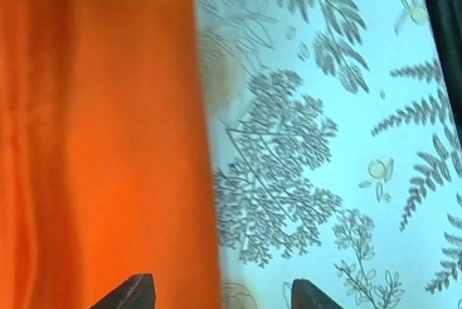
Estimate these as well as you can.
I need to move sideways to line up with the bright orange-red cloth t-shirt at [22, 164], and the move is 0.079 meters left.
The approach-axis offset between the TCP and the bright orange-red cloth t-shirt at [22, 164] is 0.060 meters.
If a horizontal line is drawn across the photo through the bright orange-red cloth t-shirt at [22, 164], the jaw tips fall below it.
